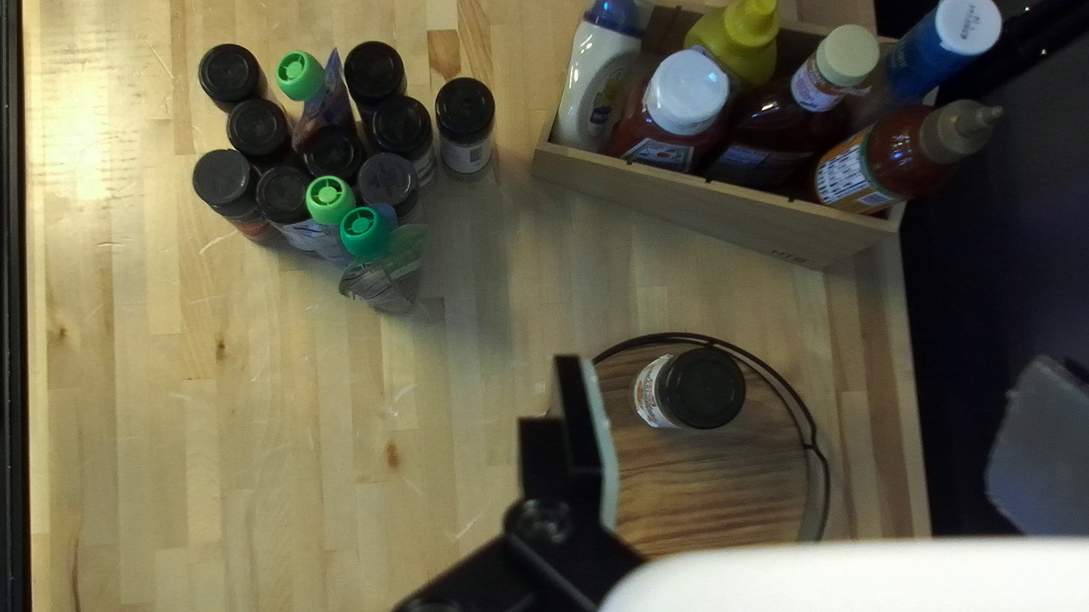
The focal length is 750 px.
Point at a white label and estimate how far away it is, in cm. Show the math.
Pixel: (667, 156)
Opposite edges: (630, 149), (692, 160)
Apparent size = √((692 - 630)² + (160 - 149)²) = 63 px
Physical size ≈ 4.9 cm
Distance from the camera = focal length · physical size / apparent size = 750 · 4.9 / 63 = 58.3 cm
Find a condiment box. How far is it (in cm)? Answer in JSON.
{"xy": [795, 230], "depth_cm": 59.2}
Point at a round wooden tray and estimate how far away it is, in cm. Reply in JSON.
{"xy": [714, 491], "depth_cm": 62.0}
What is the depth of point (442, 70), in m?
0.666
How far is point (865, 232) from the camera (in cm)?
55.3
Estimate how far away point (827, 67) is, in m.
0.464
